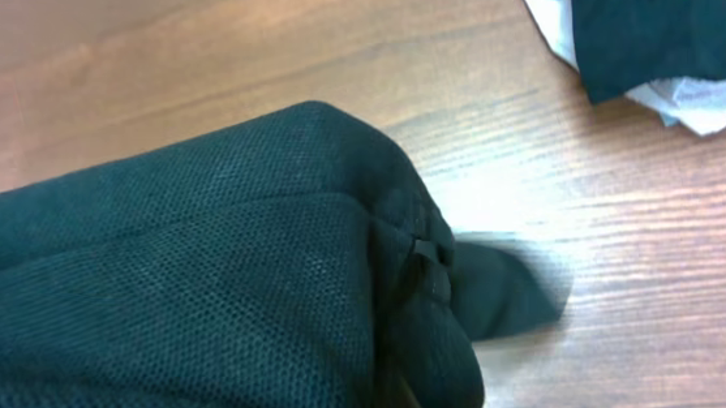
In this image, the depth of the point at column 660, row 283 is roughly 35.2 cm.
The vector from the point at column 22, row 155 to the point at column 44, row 149 has a length of 4.6 cm.
The picture puts the point at column 378, row 116 at a depth of 46.1 cm.
The point at column 510, row 201 and the point at column 44, row 149 differ in depth, and the closer of them is the point at column 510, row 201.
The point at column 22, row 155 is at a depth of 61.2 cm.
The nearer to the camera, of the point at column 467, row 44 and the point at column 553, row 334, is the point at column 553, row 334.
Measured point to point, the point at column 378, row 116 and the point at column 553, row 334 are 26.7 cm apart.
